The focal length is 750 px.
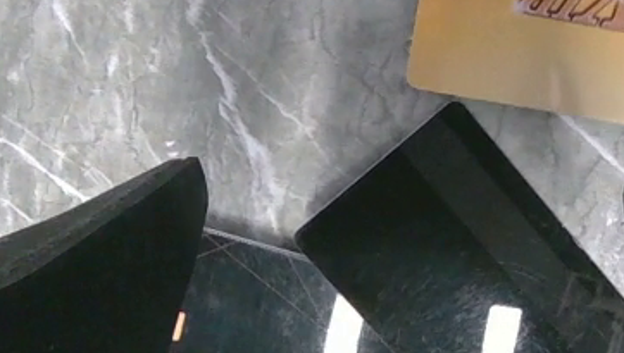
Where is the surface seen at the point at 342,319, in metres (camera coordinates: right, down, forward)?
(0.009, 0.036, 0.199)

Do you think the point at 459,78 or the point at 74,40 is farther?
the point at 74,40

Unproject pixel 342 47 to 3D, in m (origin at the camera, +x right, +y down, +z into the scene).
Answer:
(0.008, -0.032, 0.183)

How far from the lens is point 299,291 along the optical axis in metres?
0.20

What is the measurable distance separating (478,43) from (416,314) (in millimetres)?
71

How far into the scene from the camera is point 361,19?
0.591ft

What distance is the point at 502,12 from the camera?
16.5cm

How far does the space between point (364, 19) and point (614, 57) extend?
6.1 cm

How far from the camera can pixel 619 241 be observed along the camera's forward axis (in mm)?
185

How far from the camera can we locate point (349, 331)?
0.654 ft

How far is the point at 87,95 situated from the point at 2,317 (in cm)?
11.6

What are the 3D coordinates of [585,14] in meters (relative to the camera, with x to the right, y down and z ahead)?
(0.063, -0.037, 0.161)

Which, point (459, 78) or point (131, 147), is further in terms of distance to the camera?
point (131, 147)

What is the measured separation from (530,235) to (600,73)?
46 millimetres

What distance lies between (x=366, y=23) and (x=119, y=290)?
0.09 m

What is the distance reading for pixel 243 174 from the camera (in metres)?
0.20

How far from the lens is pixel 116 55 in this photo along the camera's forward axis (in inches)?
7.64

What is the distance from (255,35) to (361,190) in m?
0.05

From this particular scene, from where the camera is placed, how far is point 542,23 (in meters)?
0.16

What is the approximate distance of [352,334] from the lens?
7.85 inches
